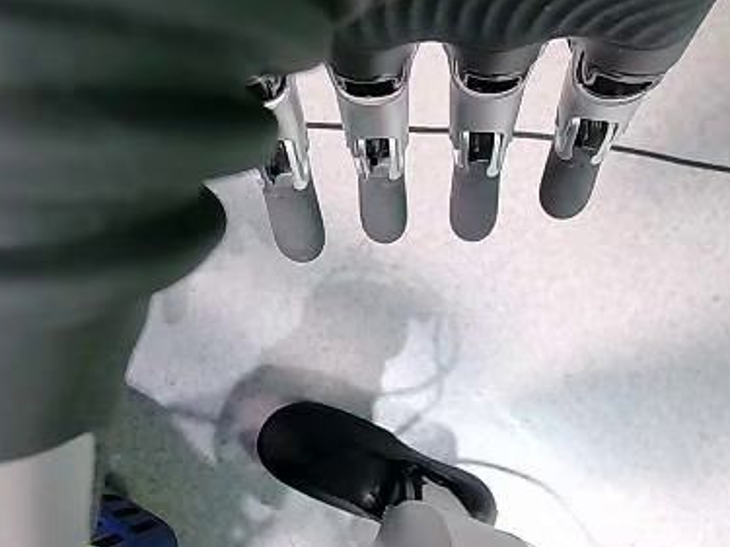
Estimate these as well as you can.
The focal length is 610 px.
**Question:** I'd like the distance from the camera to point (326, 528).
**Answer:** 49 cm

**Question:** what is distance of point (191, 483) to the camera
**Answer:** 50 cm

